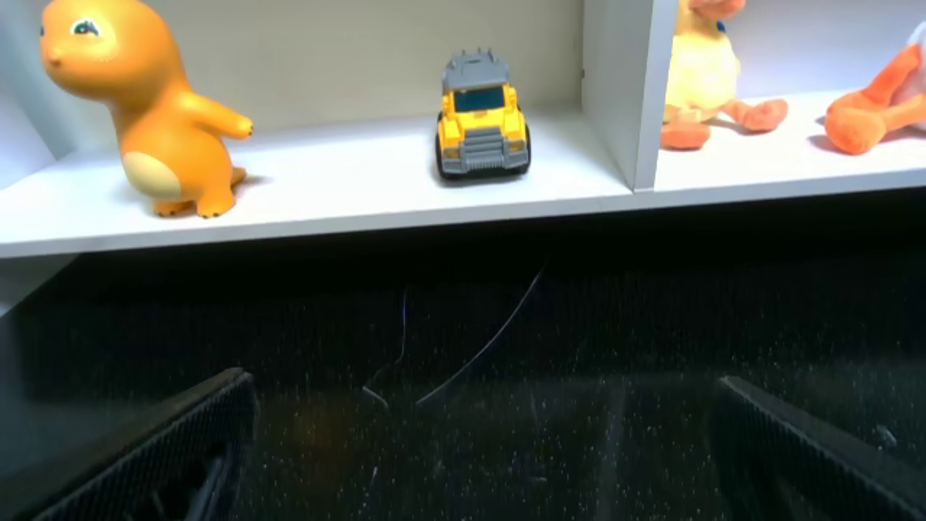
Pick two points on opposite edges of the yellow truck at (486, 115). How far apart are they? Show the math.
Actual span ≈ 5.6 cm
Edges: (439, 115), (524, 115)
Span in pixels = 524 - 439 = 85 px
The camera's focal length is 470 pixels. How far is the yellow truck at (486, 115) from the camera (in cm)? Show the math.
Depth = focal length · actual span / span in pixels = 470 · 5.6 / 85 = 31.0 cm
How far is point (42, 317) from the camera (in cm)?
41.3
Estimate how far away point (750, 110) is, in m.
0.334
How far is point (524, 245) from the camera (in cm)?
43.3
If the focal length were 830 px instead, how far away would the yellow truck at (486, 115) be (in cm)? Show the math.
Depth = focal length · actual span / span in pixels = 830 · 5.6 / 85 = 54.7 cm
